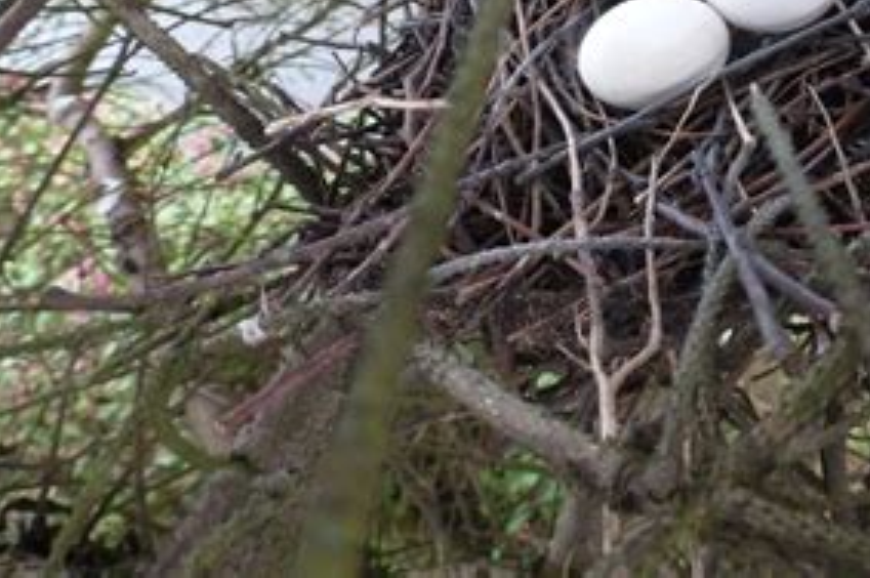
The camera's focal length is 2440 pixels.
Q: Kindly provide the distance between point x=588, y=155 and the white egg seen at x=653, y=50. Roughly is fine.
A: Around 3 cm.
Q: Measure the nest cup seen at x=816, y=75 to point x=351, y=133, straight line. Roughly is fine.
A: It comes to 13 cm.
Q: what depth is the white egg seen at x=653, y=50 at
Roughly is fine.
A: The camera is 64 cm from the white egg seen at x=653, y=50.
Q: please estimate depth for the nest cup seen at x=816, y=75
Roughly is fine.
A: That's 64 cm.
